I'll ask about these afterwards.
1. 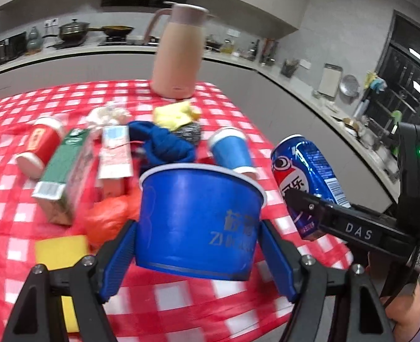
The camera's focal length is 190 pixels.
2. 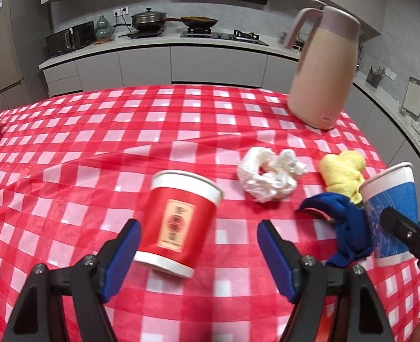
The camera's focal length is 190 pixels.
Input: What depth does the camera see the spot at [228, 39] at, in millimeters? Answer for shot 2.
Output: Approx. 1226 mm.
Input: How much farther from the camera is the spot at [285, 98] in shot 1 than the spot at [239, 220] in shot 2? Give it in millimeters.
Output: 1299 mm.
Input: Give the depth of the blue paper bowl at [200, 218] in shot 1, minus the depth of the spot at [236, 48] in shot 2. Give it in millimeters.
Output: -1154 mm.
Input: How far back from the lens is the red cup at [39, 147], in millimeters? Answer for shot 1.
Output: Approx. 178 mm.
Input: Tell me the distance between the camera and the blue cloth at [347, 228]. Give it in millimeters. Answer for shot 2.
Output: Approx. 163 mm.
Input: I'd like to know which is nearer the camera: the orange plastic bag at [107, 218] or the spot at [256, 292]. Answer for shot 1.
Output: The orange plastic bag at [107, 218].
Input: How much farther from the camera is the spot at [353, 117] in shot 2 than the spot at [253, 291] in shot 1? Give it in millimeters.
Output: 1129 mm.
